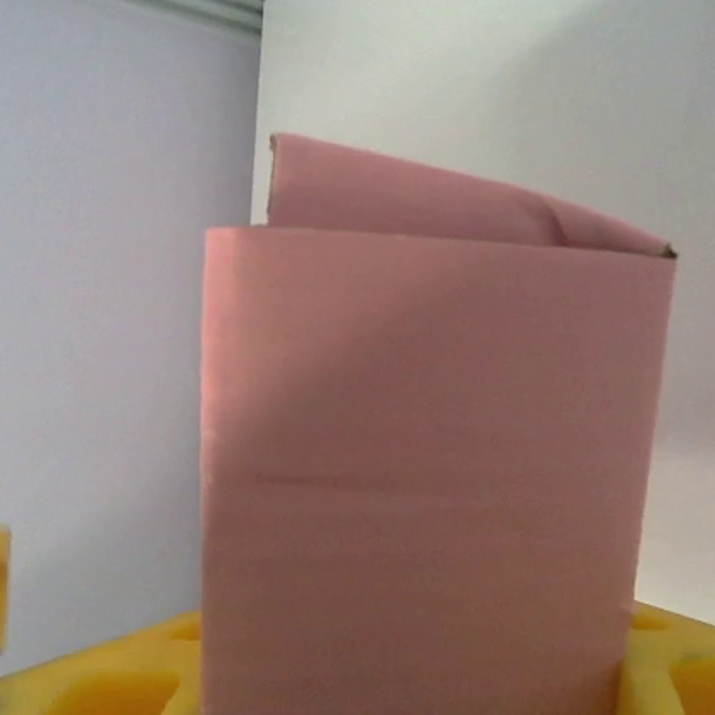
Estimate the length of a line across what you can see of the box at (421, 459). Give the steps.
True span ≈ 4.3 cm
Edge pixels: (202, 453), (647, 467)
Span in pixels = √((647 − 202)² + (467 − 453)²) = 445 px
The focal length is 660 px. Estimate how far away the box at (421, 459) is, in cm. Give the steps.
Distance = focal length × true span / span in pixels = 660 × 4.3 / 445 = 6.4 cm
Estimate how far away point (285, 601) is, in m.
0.061
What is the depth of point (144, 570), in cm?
72.0
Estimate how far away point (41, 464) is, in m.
0.667
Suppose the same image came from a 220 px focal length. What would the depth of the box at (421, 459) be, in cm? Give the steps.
Distance = focal length × true span / span in pixels = 220 × 4.3 / 445 = 2.1 cm
